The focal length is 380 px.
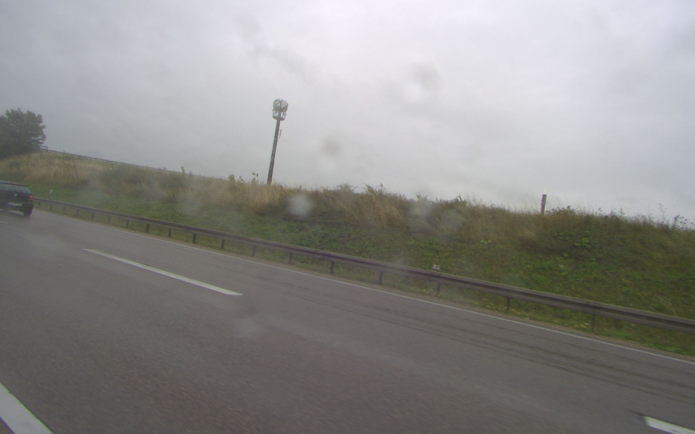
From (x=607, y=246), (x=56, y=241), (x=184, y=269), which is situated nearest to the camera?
(x=184, y=269)

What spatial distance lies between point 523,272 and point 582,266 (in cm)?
192

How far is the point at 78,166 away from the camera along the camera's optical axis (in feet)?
136

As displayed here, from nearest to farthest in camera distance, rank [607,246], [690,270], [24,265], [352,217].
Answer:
1. [24,265]
2. [690,270]
3. [607,246]
4. [352,217]

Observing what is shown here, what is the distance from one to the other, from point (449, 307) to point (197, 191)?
22.3 meters

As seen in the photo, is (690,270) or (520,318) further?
(690,270)

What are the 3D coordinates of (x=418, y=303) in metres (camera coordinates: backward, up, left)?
(-8.82, -1.96, -1.68)

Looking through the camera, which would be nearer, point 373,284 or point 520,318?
point 520,318

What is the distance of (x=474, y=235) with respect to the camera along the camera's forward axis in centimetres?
1564

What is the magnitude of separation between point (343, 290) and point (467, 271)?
6366 mm

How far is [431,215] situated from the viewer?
1739cm

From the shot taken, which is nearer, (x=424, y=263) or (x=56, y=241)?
(x=56, y=241)

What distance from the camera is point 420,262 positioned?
14.7 metres

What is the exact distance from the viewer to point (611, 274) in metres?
12.3

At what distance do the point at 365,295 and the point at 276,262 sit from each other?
18.8ft

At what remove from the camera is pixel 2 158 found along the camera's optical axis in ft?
180

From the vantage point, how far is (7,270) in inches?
253

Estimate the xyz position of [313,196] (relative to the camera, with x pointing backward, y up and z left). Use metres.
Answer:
(-21.95, 1.13, 1.98)

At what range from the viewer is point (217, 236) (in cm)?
1662

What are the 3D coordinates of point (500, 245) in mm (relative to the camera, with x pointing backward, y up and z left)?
(-14721, -1074, -5977)

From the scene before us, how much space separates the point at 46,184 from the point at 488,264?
41870 millimetres

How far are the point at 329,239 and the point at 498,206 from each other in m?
7.80

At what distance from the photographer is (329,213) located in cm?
1976
